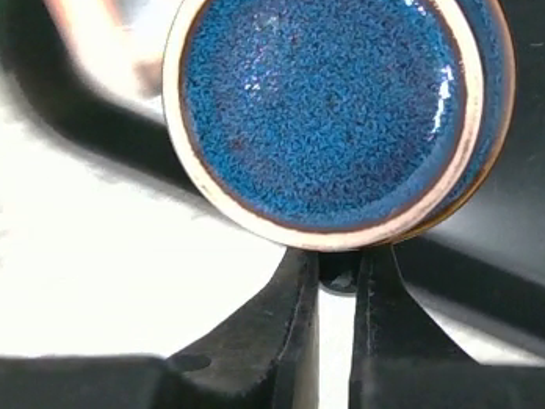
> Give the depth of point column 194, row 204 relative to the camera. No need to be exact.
21 centimetres
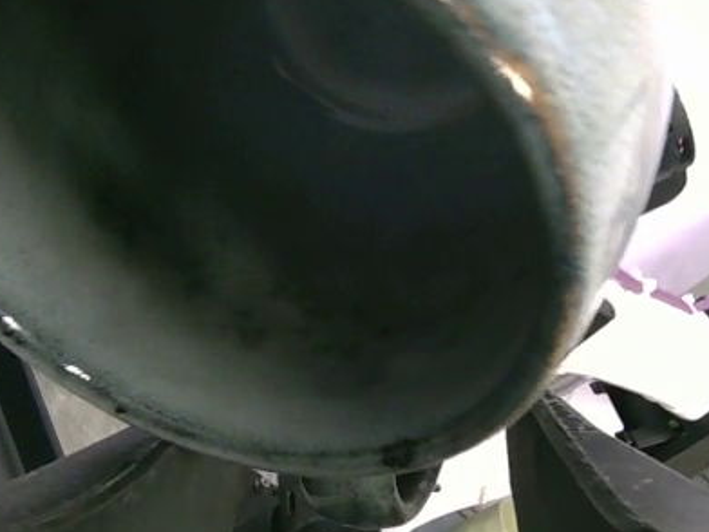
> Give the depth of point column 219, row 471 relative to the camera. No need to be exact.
12 centimetres
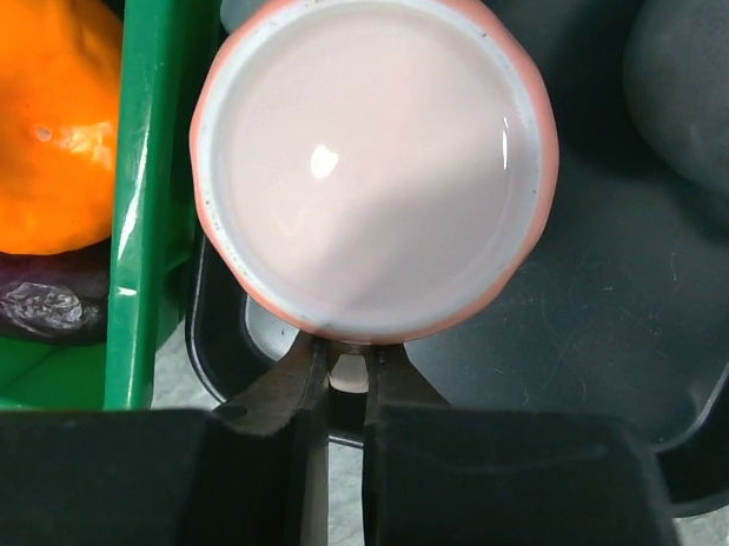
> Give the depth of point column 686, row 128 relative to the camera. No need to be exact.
12 centimetres
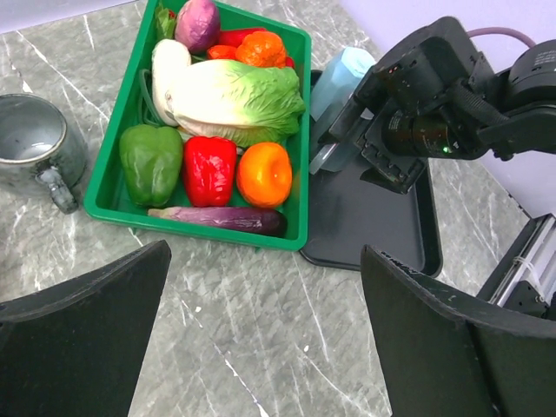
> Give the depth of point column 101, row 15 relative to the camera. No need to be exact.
51 centimetres
